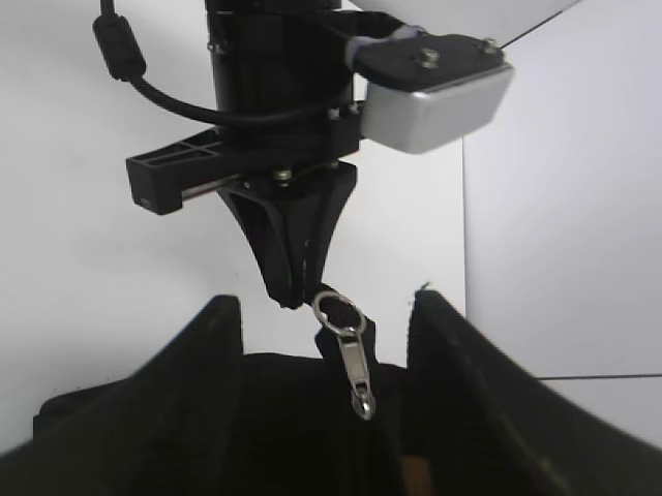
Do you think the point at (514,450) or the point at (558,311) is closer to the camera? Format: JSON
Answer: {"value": "point at (514,450)"}
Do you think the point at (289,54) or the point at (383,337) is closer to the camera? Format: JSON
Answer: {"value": "point at (289,54)"}
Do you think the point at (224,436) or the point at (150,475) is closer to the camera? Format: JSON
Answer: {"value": "point at (150,475)"}
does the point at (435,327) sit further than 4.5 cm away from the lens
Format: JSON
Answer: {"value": true}
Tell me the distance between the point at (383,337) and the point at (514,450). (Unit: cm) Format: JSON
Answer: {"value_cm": 41.9}
